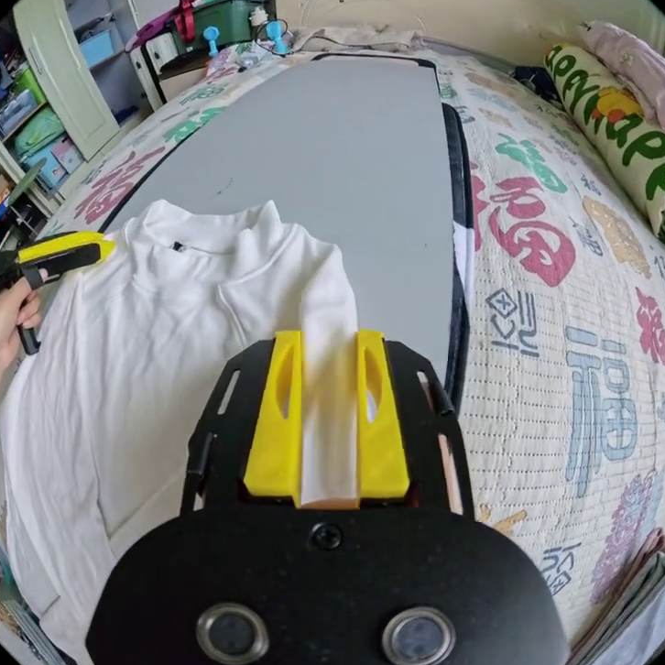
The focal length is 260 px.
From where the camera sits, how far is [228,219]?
330mm

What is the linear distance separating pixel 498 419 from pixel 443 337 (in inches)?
4.54

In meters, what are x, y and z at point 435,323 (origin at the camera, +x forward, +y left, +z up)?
(0.278, -0.116, 0.011)

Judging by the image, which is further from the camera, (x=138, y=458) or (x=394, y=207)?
(x=394, y=207)

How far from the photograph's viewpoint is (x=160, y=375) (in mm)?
255

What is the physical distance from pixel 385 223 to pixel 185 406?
338 mm

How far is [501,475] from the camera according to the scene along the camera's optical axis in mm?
223

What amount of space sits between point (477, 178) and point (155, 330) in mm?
591

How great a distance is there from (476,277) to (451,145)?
35.5cm

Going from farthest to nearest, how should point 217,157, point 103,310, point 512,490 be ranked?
1. point 217,157
2. point 103,310
3. point 512,490

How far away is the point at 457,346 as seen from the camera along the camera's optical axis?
0.892ft

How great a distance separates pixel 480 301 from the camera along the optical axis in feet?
0.99

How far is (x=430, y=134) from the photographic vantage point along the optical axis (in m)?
0.45

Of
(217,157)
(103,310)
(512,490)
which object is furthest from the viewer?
(217,157)

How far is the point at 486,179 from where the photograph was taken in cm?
40.3

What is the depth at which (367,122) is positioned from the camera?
47.5 cm

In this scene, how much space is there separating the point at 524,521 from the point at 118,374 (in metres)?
0.53

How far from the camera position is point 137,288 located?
0.31m

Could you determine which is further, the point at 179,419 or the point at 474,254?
the point at 474,254

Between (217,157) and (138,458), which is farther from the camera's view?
(217,157)

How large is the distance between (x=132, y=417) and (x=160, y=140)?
86.0 cm

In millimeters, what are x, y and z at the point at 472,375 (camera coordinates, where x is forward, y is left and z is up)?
(266, -159, -47)

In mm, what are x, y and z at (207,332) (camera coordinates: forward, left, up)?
(267, 138, 1)
